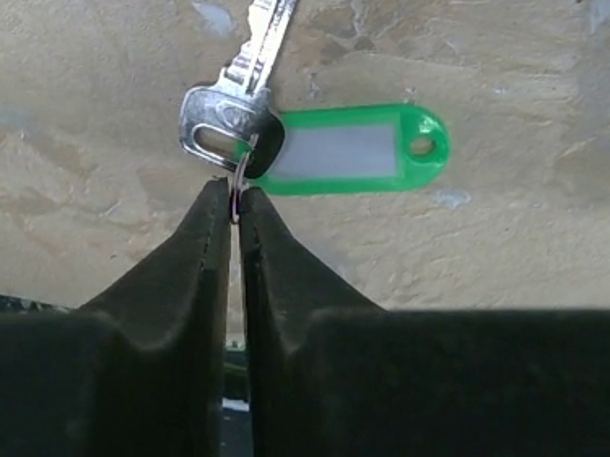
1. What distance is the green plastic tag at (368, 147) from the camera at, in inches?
around 5.8 inches
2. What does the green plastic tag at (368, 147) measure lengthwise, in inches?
around 1.5 inches
